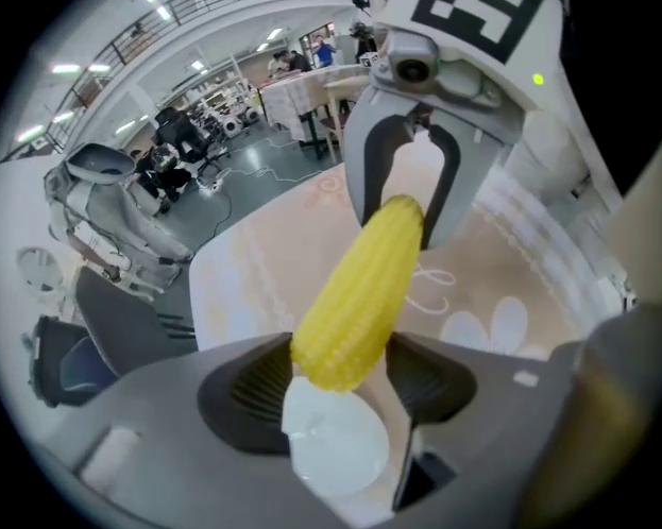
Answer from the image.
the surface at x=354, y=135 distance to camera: 10 centimeters
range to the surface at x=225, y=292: 21 centimeters
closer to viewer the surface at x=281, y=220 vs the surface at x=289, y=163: the surface at x=281, y=220
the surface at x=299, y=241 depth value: 22 centimeters
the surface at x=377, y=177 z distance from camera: 12 centimeters
